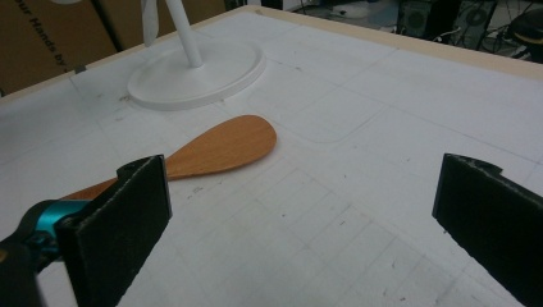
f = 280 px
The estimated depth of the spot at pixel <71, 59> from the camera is 1.499 m.
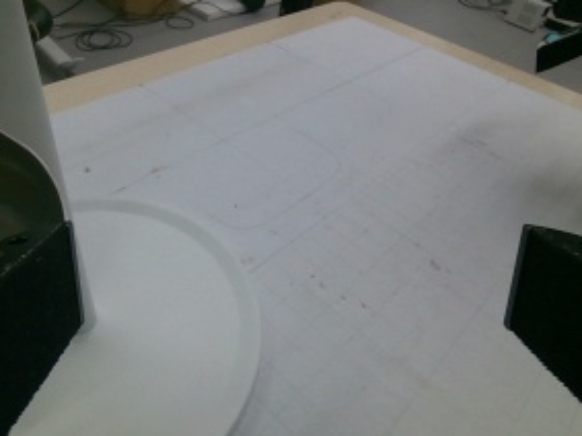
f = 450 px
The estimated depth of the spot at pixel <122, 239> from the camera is 0.292 m.
